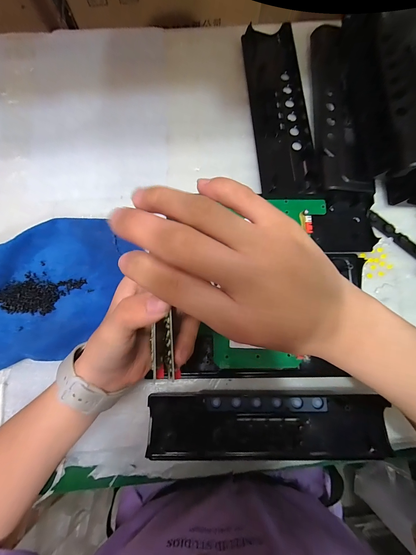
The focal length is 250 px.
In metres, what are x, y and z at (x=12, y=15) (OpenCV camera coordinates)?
(-0.655, -0.875, 0.845)

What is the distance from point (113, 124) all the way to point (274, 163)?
8.46 inches

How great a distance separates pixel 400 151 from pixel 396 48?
0.133m

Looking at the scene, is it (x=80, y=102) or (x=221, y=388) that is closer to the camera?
(x=221, y=388)

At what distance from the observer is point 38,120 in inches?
12.93

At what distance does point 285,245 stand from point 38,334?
0.285 metres

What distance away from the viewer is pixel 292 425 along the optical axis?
10.63 inches

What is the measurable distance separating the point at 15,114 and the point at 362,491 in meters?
1.327

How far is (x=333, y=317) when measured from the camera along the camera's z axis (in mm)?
145

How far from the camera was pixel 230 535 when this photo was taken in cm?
21.2

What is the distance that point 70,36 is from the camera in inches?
13.95

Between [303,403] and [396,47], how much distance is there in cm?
42.4

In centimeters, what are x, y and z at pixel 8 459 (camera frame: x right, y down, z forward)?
(-16.0, 14.6, 20.3)

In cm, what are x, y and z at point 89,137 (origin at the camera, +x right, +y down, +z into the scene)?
(-15.2, -17.9, 32.4)

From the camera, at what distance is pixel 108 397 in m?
0.207

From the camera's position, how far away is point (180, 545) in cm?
20.6

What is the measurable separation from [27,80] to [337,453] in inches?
23.31

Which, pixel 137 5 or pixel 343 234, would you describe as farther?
pixel 137 5

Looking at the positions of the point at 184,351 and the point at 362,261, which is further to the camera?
the point at 362,261

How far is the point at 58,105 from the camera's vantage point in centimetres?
33.4

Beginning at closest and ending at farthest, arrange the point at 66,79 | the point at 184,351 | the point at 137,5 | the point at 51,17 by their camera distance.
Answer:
the point at 184,351 < the point at 66,79 < the point at 137,5 < the point at 51,17

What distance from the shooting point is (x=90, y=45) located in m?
0.353

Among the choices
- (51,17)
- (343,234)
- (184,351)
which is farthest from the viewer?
(51,17)
